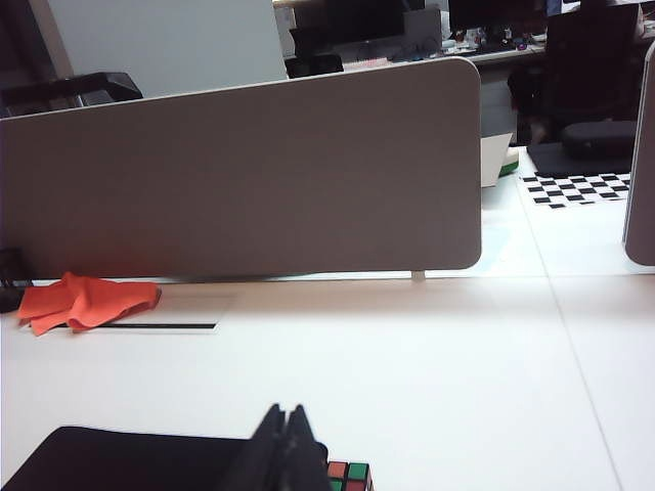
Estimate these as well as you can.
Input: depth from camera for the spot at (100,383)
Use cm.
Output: approx. 67.3 centimetres
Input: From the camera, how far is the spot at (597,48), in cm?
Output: approx. 279.7 centimetres
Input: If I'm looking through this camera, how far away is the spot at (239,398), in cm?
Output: approx. 60.1 centimetres
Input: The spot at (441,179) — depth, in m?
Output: approx. 0.685 metres
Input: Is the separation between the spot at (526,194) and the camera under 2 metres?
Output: yes
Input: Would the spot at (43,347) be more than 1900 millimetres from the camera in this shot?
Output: no
